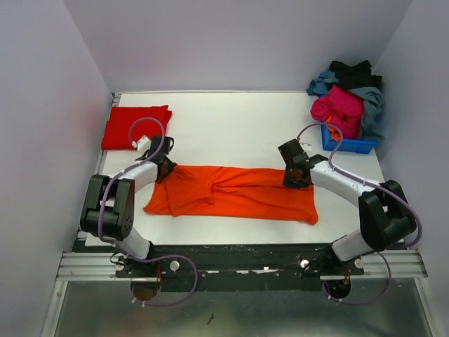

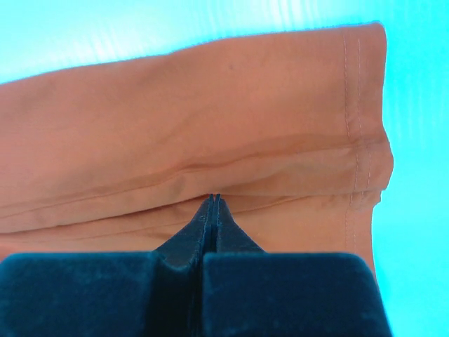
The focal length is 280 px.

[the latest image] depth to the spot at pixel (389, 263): 19.9 cm
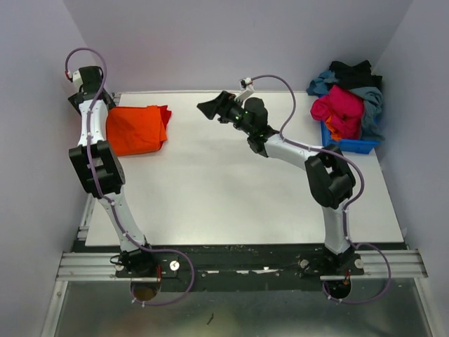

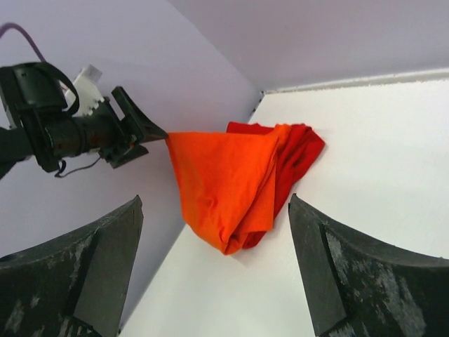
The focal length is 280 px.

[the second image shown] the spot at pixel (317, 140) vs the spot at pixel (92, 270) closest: the spot at pixel (92, 270)
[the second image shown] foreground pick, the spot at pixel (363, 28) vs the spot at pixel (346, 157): the spot at pixel (363, 28)
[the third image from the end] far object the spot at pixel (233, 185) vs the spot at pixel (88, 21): the spot at pixel (233, 185)
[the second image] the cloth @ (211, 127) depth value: 16.1 cm
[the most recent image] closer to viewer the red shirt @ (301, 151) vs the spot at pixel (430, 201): the spot at pixel (430, 201)
